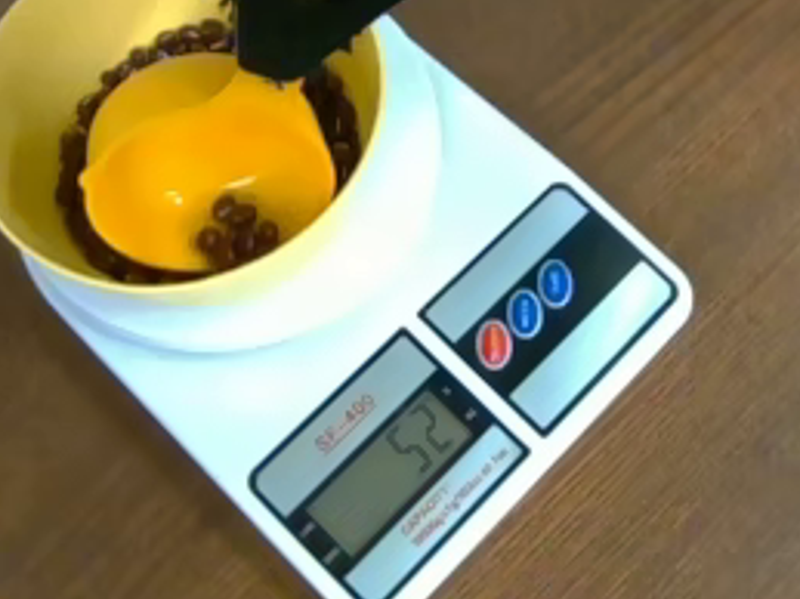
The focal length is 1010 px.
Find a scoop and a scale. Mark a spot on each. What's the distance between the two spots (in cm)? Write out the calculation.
Scoop: at (183, 149), depth: about 26.2 cm
Scale: at (375, 433), depth: about 30.8 cm
Offset across the image: about 9.4 cm
Depth offset = 30.8 - 26.2 = 4.6 cm
Distance = sqrt(offset across the image^2 + depth offset^2) = sqrt(9.4^2 + 4.6^2) = 10.5 cm
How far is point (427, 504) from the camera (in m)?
0.302
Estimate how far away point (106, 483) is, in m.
0.323
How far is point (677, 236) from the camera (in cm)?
35.4
